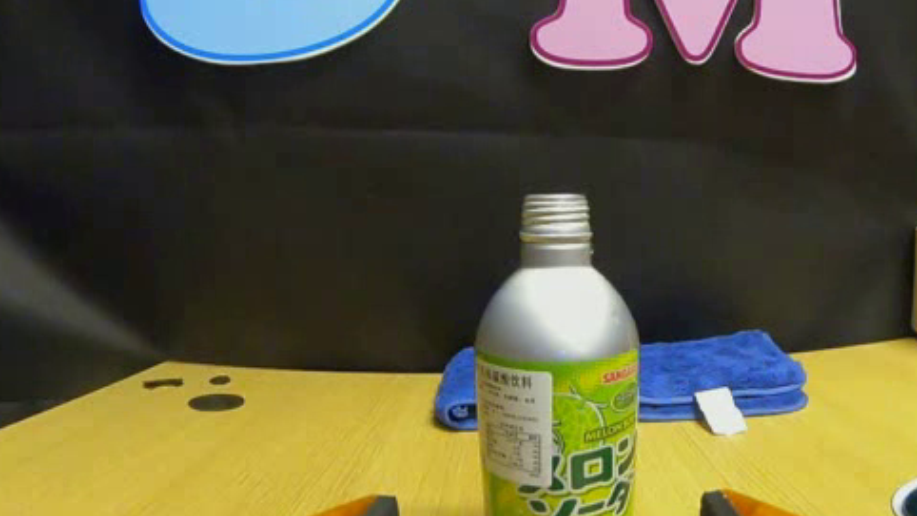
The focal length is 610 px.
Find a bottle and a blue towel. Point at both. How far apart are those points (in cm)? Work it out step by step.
Bottle: pixel (554, 339), depth ≈ 19.7 cm
Blue towel: pixel (706, 362), depth ≈ 55.1 cm
Difference in the image plane ≈ 18.1 cm
Depth difference = 55.1 - 19.7 = 35.4 cm
Distance = sqrt(difference in the image plane^2 + depth difference^2) = sqrt(18.1^2 + 35.4^2) = 39.8 cm
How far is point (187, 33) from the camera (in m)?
0.490
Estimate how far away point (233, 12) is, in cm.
49.3
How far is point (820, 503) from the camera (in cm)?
30.3
